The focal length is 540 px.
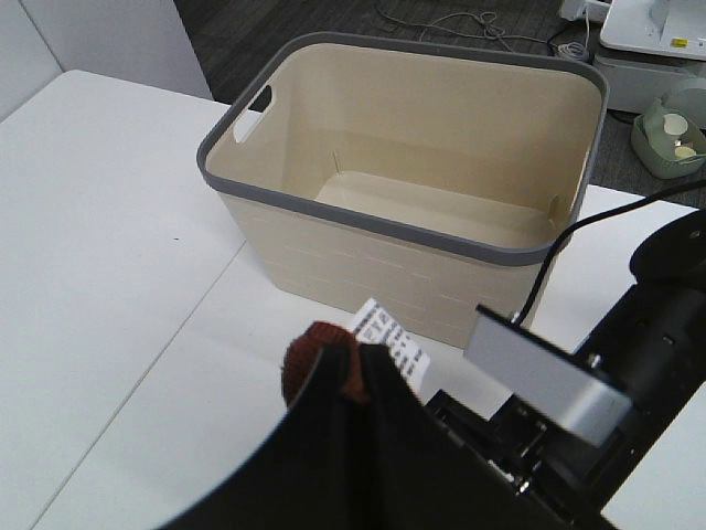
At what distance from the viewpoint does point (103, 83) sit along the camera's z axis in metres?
1.045

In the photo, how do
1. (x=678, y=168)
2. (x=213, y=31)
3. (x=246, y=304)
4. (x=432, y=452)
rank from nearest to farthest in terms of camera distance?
(x=432, y=452), (x=246, y=304), (x=678, y=168), (x=213, y=31)

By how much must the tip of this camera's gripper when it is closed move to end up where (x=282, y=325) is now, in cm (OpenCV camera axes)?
(-8.1, 6.8, 52.6)

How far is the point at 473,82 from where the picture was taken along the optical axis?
23.85 inches

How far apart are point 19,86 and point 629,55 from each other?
1.754 m

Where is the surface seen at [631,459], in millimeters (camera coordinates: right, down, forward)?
(148, 115, 289)

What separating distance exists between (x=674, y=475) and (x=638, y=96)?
1.682 meters

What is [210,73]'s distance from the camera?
2.378 meters

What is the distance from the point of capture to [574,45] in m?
2.108

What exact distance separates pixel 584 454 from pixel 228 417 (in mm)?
398

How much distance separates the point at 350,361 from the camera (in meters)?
0.106

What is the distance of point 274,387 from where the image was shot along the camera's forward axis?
59.9cm

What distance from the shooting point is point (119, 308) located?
2.289 ft

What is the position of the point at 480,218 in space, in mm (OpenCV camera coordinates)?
(168, -30, 708)

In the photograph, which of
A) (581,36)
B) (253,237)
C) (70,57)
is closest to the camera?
(253,237)

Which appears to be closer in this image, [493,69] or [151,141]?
[493,69]

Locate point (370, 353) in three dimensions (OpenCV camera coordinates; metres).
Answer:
(0.004, 0.023, 0.110)

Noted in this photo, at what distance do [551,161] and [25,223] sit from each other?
2.449ft

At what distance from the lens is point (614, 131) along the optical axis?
1.911 meters

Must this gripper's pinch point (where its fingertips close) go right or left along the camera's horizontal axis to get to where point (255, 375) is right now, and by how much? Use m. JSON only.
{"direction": "left", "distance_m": 0.107}

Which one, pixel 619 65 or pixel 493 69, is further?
pixel 619 65

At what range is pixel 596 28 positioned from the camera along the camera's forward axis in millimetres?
2157

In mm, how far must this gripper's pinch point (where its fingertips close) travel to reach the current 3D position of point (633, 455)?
240

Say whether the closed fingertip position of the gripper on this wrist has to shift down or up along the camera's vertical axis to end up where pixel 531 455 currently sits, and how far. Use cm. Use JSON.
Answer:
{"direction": "down", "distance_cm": 8.4}

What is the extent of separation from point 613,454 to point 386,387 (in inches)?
9.55

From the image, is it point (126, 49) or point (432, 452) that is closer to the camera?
point (432, 452)

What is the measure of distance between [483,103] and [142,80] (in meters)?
1.028
